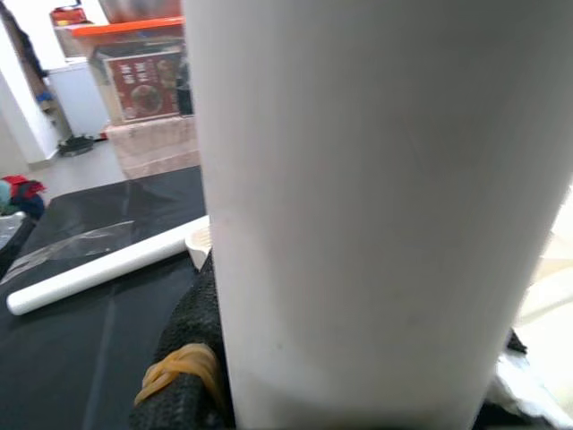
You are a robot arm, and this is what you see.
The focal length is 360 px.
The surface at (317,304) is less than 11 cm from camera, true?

yes

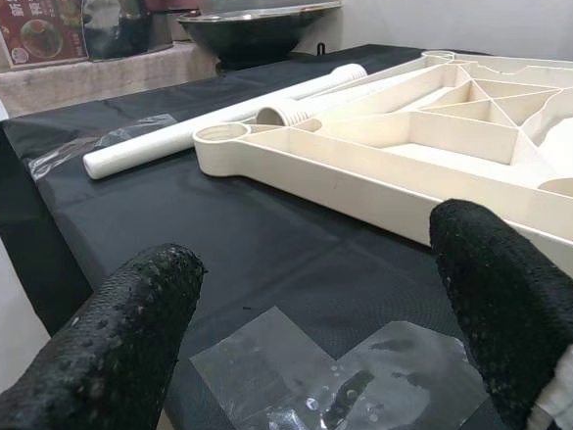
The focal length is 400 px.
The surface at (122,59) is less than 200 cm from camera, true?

yes

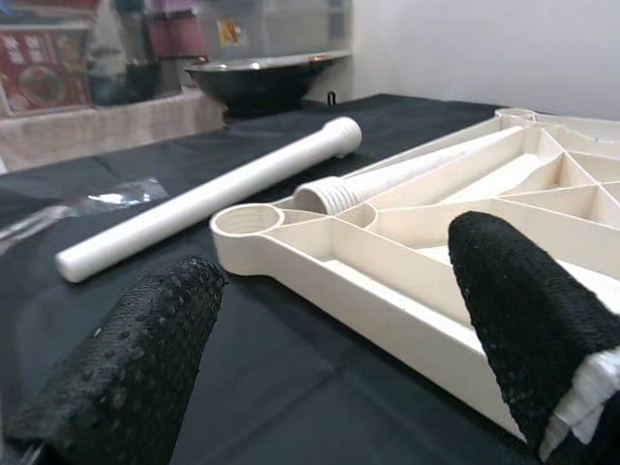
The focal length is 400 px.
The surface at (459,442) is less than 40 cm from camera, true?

yes

